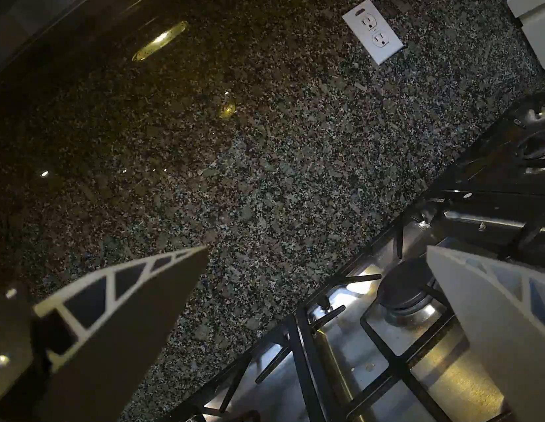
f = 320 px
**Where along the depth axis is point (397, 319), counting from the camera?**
0.360 m

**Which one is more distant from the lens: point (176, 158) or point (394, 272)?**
point (176, 158)

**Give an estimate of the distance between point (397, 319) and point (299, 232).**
0.240 m

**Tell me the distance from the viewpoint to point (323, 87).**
0.535 m

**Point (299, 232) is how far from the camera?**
0.562 m

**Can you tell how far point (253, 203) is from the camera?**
0.549 m

